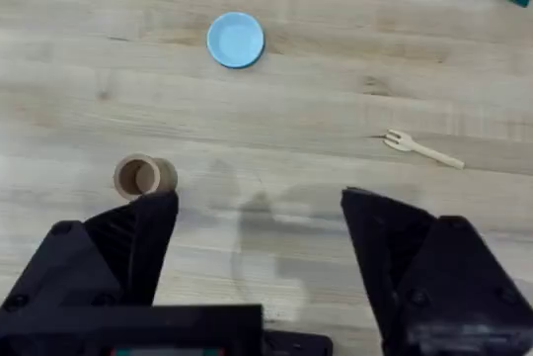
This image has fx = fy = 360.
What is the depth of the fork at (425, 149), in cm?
49.7
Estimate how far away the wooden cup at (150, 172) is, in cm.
44.1
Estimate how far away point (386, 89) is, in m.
0.508
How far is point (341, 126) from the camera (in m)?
0.505
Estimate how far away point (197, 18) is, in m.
0.517
